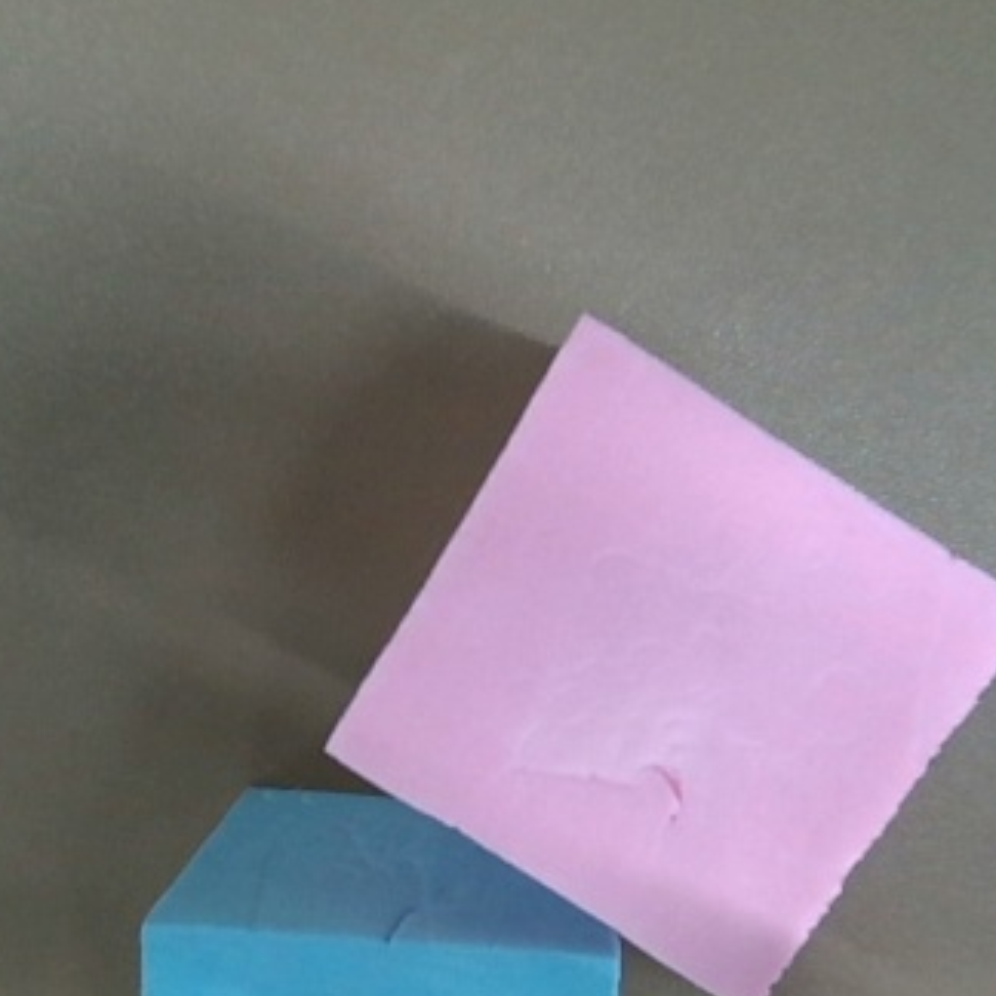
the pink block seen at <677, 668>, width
About 0.060m.
